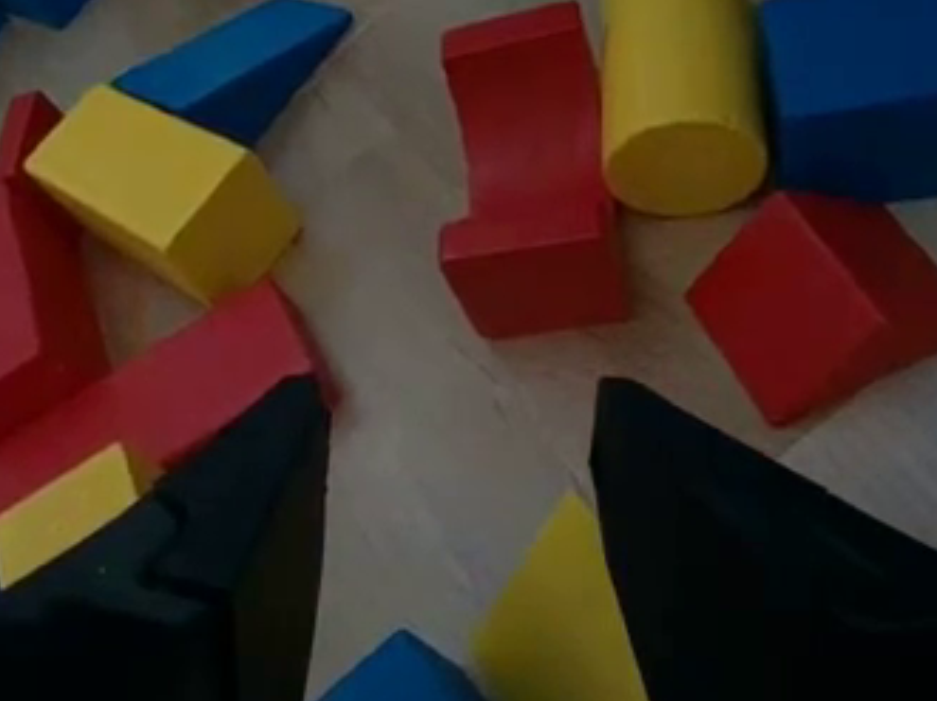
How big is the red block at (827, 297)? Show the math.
Physical span ≈ 3.8 cm
Edges: (731, 362), (913, 241)
Span in the image = sqrt((913 - 731)^2 + (362 - 241)^2) = 219 px
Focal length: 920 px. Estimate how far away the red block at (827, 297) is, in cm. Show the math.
Distance = focal length * physical span / span in the image = 920 * 3.8 / 219 = 16.0 cm
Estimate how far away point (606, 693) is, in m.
0.129
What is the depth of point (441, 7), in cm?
24.9
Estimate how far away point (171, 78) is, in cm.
24.2
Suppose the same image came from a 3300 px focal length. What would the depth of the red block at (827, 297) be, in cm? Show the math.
Distance = focal length * physical span / span in the image = 3300 * 3.8 / 219 = 57.3 cm
